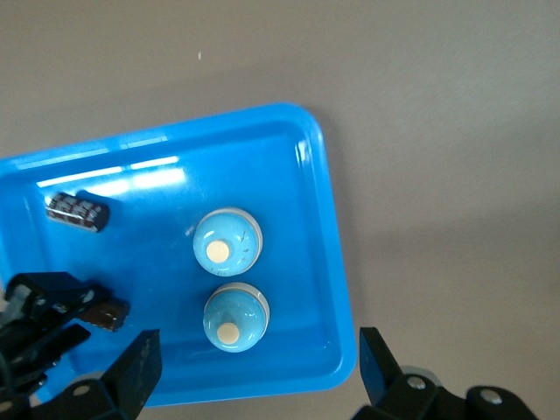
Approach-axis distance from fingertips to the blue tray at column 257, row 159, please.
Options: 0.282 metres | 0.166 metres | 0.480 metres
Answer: 0.166 metres
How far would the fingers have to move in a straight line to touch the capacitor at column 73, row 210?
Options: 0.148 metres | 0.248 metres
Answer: 0.248 metres
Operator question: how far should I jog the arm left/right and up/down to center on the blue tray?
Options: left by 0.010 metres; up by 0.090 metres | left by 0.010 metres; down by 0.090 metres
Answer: left by 0.010 metres; up by 0.090 metres
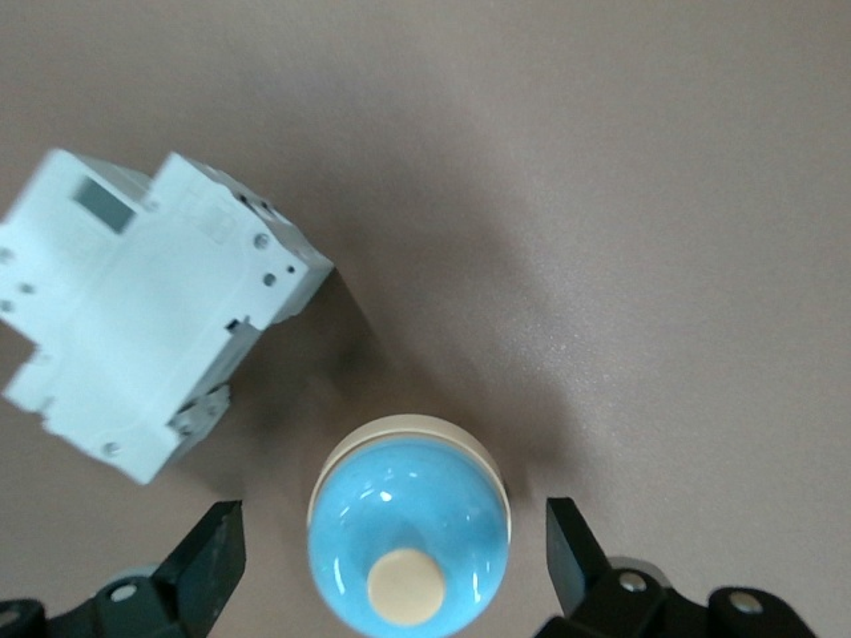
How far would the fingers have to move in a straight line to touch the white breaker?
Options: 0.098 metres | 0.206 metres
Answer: 0.098 metres
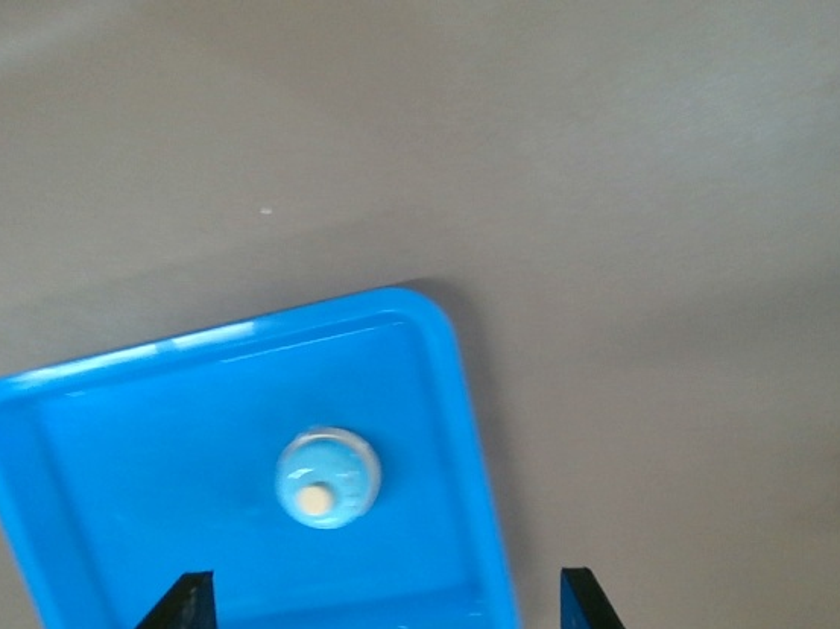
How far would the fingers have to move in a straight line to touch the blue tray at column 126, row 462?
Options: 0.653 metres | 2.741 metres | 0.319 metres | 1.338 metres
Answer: 0.319 metres
